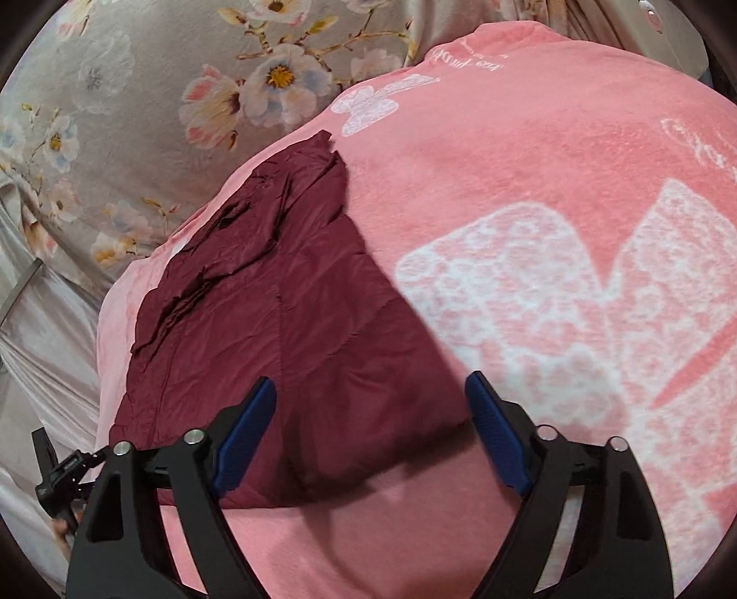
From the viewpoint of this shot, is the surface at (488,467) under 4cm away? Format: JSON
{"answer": false}
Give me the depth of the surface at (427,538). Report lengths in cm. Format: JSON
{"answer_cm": 8.4}
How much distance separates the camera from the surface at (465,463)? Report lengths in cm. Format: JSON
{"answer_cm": 9.9}
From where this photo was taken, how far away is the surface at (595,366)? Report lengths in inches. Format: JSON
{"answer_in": 3.5}
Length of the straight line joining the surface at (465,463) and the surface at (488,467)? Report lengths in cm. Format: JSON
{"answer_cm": 1.0}
